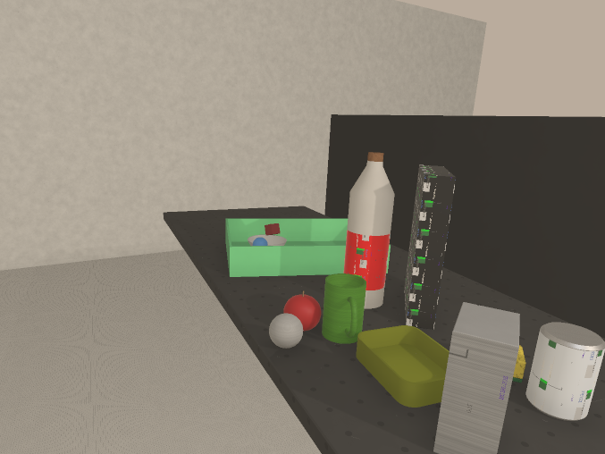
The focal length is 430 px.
Query: what depth is the tray near (407, 361) at
(Unit: cm) Reply in plain English.
Result: The tray near (407, 361) lies at roughly 67.5 cm from the camera.
Query: what depth is the mug near (343, 307) at
(Unit: cm) Reply in plain English.
Result: The mug near (343, 307) lies at roughly 71.0 cm from the camera.
Query: what depth is the box near (477, 384) at
(Unit: cm) Reply in plain English.
Result: The box near (477, 384) lies at roughly 45.1 cm from the camera.
Query: what depth is point (261, 219) at
(Unit: cm) Reply in plain English.
Result: Point (261, 219) lies at roughly 129.3 cm from the camera.
